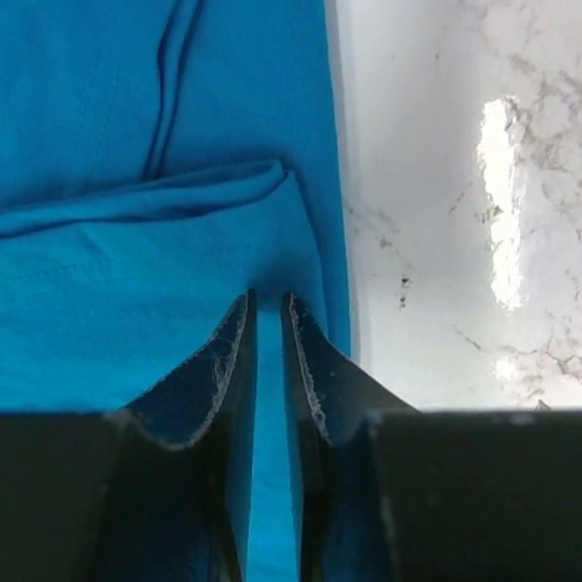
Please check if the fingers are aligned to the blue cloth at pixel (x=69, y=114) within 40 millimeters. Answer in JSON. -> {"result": false}
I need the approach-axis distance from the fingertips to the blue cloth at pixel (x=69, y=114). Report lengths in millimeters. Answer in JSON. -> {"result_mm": 39}
